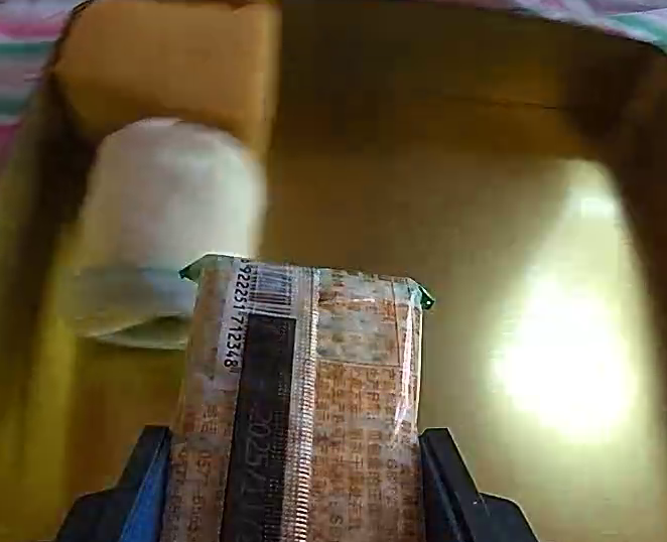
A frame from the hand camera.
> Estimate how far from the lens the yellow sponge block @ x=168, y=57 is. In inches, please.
Roughly 8.1 inches
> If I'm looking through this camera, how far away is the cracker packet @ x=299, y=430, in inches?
Roughly 4.4 inches
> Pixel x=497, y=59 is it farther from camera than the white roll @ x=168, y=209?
Yes
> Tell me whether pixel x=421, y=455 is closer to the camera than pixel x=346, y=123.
Yes
